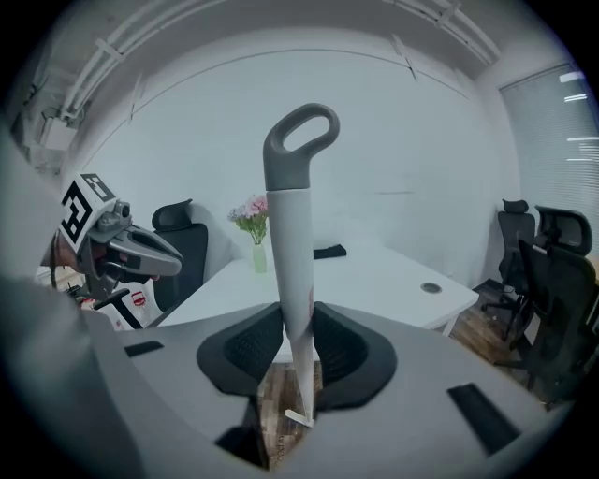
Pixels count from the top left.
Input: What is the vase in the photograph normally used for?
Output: It is normally used for holding and displaying flowers.
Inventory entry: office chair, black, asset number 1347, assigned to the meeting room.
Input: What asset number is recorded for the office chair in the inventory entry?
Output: Asset number 1347
Input: How far back from the lens is the grey loop grip near (300, 141)? Round it.
Output: Close to 65 centimetres.
Input: is the spot at pixel (409, 299) nearer to camera compared to the point near (292, 252)
Output: Nope
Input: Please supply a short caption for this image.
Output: Gripper at work in an office
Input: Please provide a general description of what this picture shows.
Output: A wide-angle view of an office room shows a long tool held upright between two dark gripper fingers, with a table and several chairs behind it.
Input: I'm checking: the spot at pixel (374, 259) further than 100 centimetres from the camera?
Output: Nope
